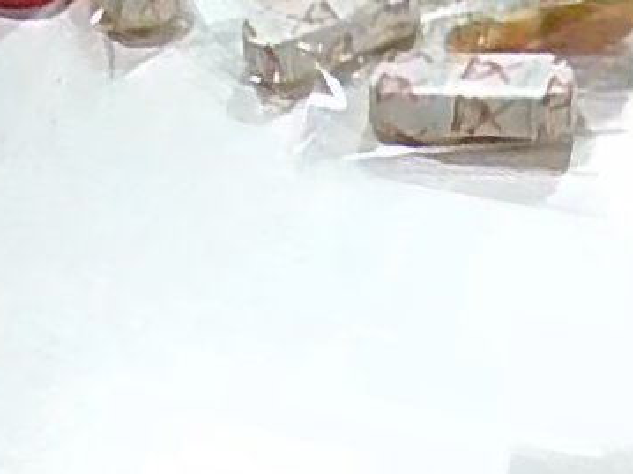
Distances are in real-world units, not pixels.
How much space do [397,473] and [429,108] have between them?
0.254m

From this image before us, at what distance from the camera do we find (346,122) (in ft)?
2.432

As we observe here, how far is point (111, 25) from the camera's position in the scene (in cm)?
84.6

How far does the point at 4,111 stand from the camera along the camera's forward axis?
32.07 inches

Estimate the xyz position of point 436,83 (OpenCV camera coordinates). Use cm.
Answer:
(7.9, -10.1, 69.0)

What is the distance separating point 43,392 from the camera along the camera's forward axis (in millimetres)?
619

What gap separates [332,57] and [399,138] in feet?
0.300

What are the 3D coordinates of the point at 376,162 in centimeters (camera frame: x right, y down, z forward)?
(4.1, -5.1, 71.9)

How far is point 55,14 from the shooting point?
0.901m

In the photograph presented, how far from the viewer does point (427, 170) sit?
27.87 inches

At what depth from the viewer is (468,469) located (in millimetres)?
539

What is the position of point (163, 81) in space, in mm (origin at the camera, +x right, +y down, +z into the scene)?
(-115, -118, 802)

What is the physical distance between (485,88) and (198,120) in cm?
21.5

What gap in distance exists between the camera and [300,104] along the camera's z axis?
0.759 m

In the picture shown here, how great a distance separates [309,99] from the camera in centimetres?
75.9

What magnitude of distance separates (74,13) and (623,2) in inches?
17.82

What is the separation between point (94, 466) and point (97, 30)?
1.341 feet

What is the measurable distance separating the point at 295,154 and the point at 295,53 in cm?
7.8
